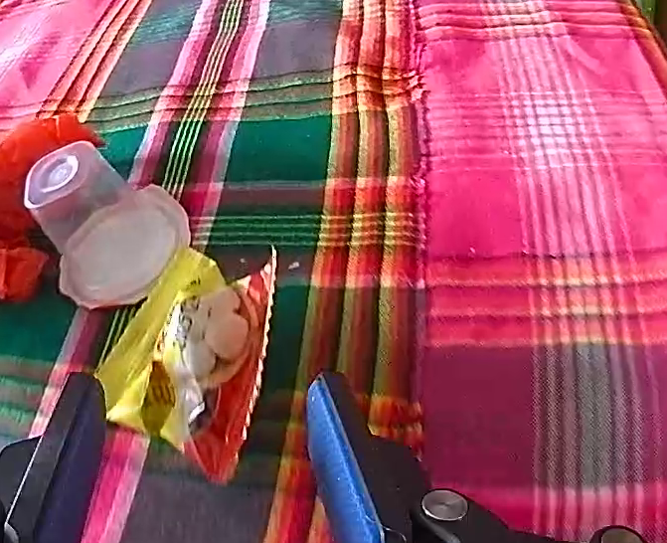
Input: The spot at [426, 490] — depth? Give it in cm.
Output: 9.0 centimetres from the camera.
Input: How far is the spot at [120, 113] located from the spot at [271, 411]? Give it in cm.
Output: About 15.8 centimetres.
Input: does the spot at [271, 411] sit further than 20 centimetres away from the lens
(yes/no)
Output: no
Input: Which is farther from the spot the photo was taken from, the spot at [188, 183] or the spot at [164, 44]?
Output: The spot at [164, 44], by depth.
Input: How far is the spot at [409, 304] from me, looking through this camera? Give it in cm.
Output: 16.6 centimetres.
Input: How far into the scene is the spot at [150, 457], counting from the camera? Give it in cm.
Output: Estimated at 15.1 centimetres.
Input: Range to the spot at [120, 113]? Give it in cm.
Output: 24.7 centimetres.
